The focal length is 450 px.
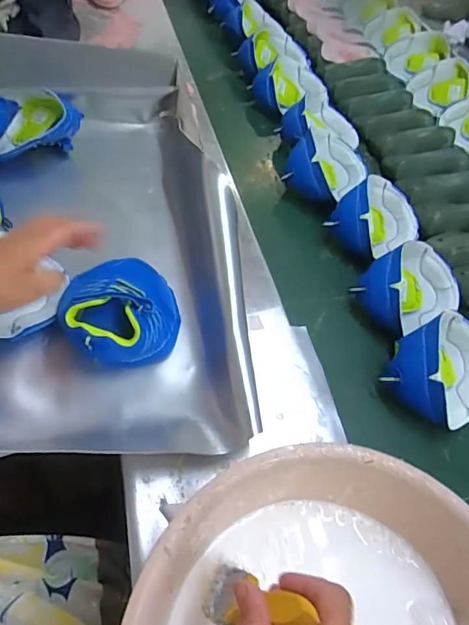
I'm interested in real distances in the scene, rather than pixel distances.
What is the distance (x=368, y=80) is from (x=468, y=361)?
29.07 inches

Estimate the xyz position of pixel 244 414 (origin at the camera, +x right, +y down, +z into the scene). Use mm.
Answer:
(11, 108, 481)

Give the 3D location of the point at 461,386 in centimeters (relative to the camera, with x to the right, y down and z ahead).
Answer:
(31.4, 10.2, 62.5)

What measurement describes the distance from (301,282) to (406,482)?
1.307 ft

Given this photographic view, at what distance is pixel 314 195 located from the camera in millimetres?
796

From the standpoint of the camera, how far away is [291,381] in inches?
22.05

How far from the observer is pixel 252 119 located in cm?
96.0

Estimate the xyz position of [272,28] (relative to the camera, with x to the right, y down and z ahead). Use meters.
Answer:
(0.092, -0.687, 1.091)

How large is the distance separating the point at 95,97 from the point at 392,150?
1.928ft

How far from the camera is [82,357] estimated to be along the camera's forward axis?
1.725 ft

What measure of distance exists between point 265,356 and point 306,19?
111.8 centimetres

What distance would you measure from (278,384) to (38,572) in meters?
0.313

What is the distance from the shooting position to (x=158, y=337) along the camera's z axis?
52.2 centimetres

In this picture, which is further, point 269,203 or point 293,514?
point 269,203

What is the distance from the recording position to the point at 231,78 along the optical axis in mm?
1083

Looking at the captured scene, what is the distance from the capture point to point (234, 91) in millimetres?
1028

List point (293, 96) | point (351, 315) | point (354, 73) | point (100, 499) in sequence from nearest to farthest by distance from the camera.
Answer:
point (100, 499) → point (351, 315) → point (293, 96) → point (354, 73)

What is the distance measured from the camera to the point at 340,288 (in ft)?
2.309

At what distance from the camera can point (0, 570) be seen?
1.329 feet

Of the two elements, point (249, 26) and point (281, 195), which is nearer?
point (281, 195)

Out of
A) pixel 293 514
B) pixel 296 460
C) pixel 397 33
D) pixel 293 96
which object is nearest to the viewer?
pixel 296 460

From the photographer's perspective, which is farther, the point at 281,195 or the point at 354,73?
the point at 354,73

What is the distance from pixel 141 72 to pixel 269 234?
1.144 feet
